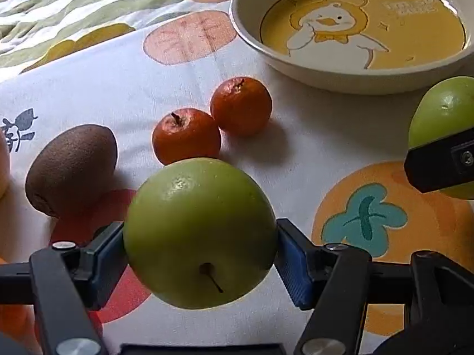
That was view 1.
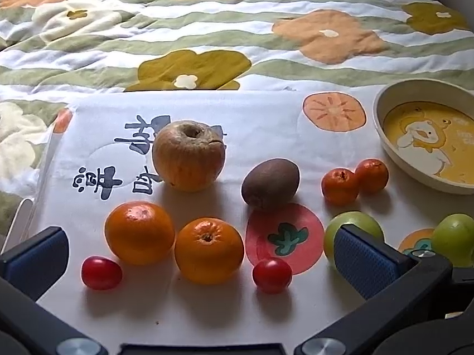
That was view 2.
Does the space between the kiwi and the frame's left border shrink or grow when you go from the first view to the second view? Grow
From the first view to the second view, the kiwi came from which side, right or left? Left
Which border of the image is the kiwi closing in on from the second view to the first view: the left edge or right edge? Left edge
